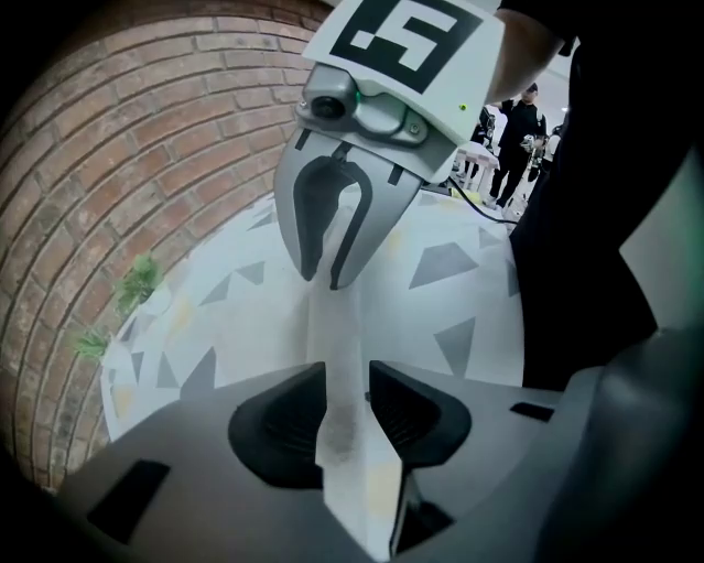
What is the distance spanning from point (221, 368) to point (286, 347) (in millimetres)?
84

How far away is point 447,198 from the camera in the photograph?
34.2 cm

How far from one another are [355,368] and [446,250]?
213 millimetres

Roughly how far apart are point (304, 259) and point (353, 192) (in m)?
0.327

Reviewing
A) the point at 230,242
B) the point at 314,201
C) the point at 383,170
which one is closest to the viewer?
the point at 383,170

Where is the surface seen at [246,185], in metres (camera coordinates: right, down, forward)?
(-0.280, -0.256, 0.359)

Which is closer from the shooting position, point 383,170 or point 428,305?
point 383,170

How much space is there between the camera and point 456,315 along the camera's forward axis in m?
0.168

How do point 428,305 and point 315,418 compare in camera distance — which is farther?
point 428,305

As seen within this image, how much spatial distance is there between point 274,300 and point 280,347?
6.4 centimetres

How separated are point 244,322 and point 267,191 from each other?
417mm

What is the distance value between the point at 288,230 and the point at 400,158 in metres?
0.092

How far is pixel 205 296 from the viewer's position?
0.691 feet

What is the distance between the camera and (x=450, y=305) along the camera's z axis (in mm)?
177

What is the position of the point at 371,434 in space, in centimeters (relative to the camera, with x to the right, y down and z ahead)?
(1.6, 12.3, 10.4)

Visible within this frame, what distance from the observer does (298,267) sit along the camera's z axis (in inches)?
5.14

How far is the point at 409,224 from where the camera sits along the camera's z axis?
0.281m

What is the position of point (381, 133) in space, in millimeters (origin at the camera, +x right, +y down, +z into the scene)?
(16, -79, 71)

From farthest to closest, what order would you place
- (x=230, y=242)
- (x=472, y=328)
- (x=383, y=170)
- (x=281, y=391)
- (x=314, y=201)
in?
(x=230, y=242) > (x=472, y=328) > (x=314, y=201) > (x=383, y=170) > (x=281, y=391)

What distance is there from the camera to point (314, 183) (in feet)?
0.378

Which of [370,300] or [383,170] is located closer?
[383,170]

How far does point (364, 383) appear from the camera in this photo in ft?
0.412

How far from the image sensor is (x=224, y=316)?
187 mm
